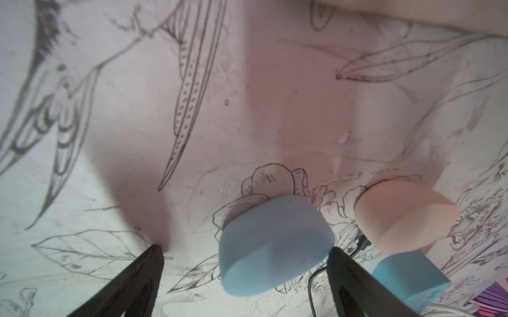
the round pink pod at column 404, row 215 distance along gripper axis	0.007 meters
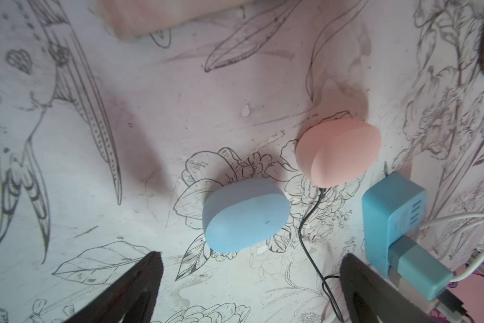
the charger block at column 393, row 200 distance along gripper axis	0.080 meters
